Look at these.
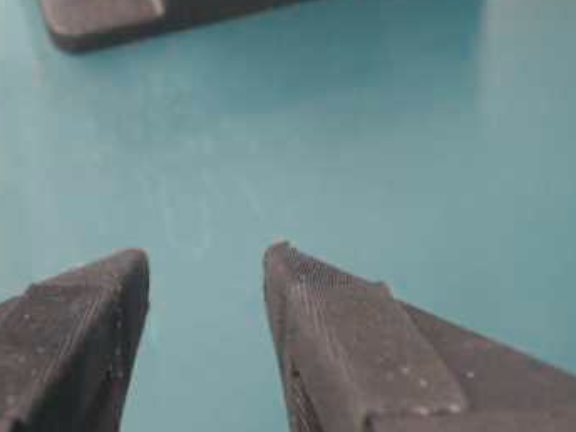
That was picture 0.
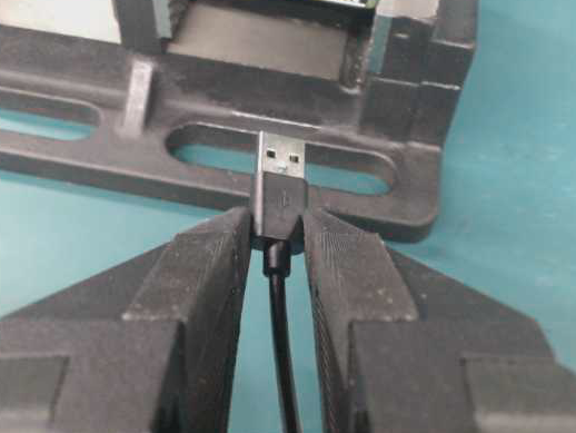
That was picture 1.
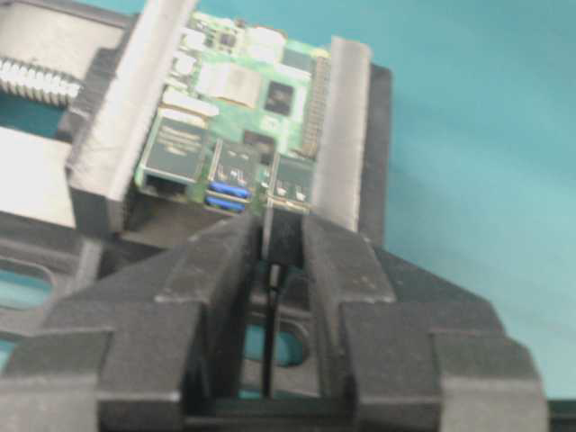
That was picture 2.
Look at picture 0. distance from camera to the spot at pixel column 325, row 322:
11.0 cm.
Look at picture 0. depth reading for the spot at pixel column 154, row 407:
27.2 cm.
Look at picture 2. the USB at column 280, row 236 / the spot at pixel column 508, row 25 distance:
26.5 cm.
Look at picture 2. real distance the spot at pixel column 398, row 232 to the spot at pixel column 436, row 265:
2.3 cm.
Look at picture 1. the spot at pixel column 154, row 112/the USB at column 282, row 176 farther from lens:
The spot at pixel column 154, row 112.
